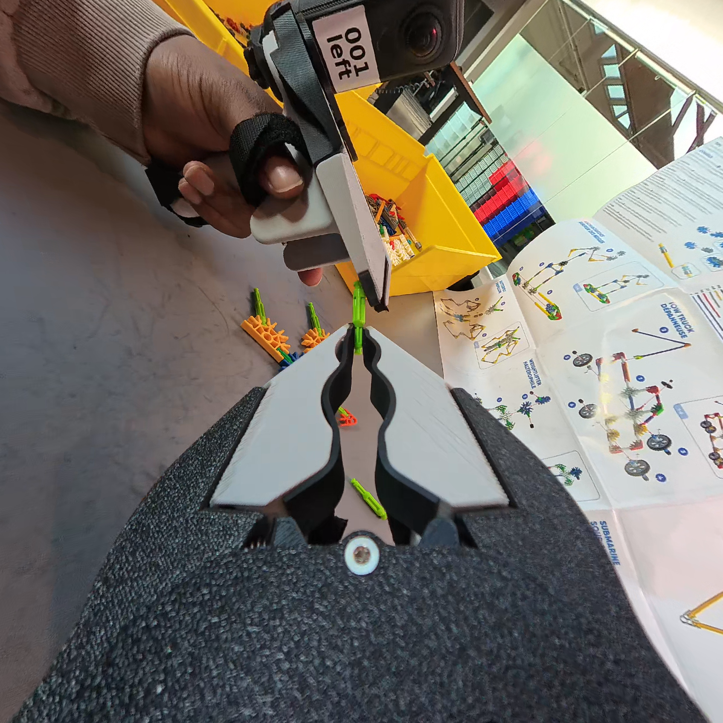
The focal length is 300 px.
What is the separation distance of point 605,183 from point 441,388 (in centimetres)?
476.2

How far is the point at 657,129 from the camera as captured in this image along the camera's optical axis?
10.751 ft

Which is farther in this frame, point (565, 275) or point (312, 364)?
point (565, 275)

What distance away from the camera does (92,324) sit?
0.511 feet

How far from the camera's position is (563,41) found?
4.065m

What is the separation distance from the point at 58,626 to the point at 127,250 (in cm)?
18.4

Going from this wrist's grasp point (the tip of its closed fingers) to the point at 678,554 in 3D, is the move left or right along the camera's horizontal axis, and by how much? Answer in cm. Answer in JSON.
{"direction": "right", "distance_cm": 26.0}

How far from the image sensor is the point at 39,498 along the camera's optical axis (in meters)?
0.117

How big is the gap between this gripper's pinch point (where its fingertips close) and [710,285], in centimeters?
38.7

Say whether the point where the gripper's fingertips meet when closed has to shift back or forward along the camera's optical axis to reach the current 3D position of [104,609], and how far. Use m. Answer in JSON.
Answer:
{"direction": "back", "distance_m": 0.104}

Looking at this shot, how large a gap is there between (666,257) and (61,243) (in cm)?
53.0

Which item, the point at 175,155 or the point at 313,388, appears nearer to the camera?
the point at 313,388

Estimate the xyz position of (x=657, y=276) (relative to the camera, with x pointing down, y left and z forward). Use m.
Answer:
(-0.092, -0.321, 0.329)

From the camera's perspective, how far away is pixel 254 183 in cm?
14.6

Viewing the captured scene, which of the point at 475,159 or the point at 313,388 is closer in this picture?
the point at 313,388

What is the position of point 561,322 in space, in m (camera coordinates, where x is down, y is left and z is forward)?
(-0.048, -0.242, 0.367)

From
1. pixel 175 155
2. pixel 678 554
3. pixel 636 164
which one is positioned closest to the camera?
pixel 175 155

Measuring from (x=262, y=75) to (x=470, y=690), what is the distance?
0.251m

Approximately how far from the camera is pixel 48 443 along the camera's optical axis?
4.94 inches

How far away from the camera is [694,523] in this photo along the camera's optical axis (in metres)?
0.249

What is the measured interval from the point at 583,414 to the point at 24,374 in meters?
0.415

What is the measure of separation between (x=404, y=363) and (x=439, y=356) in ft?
1.032

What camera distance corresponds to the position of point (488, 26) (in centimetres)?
484.4

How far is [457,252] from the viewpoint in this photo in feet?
1.034

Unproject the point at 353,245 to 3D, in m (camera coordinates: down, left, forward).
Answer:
(-0.052, 0.004, 0.136)

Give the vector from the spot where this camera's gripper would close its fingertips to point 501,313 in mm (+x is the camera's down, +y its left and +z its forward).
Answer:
(-59, -214, 311)

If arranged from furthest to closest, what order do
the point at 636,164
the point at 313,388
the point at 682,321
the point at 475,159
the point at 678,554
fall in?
the point at 475,159
the point at 636,164
the point at 682,321
the point at 678,554
the point at 313,388
